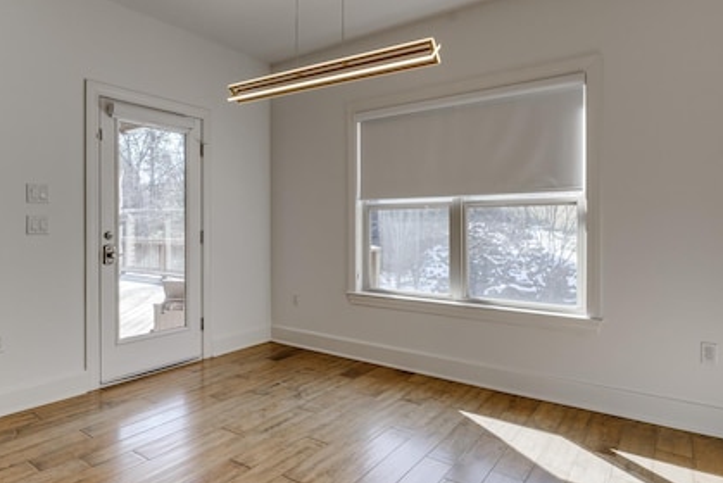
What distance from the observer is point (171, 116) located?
417 centimetres

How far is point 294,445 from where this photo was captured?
2.78 meters

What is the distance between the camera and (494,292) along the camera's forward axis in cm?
373

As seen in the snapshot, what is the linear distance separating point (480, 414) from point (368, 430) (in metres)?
0.80

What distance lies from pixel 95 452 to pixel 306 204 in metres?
2.83

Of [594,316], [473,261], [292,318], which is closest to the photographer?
[594,316]

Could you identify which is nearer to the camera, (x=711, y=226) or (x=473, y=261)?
(x=711, y=226)

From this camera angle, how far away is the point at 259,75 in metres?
4.97

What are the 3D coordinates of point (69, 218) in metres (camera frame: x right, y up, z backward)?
(-2.20, 0.18, -3.54)

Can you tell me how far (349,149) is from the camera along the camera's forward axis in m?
4.46

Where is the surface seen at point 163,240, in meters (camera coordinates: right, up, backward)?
(-1.77, 0.01, -4.17)

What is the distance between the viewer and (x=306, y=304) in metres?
4.87

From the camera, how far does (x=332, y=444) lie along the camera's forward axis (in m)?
2.80

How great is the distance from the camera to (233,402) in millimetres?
3425

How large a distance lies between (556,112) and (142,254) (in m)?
3.53

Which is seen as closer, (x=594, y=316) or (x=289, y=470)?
(x=289, y=470)

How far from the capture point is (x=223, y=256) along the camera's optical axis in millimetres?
4671

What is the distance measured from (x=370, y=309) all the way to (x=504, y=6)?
2.82m

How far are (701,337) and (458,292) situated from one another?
1.68 metres

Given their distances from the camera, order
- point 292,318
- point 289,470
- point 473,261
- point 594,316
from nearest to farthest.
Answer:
point 289,470 < point 594,316 < point 473,261 < point 292,318

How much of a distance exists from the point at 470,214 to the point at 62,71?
3.34 meters

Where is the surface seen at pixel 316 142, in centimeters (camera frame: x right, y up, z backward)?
(-46, 102, -472)
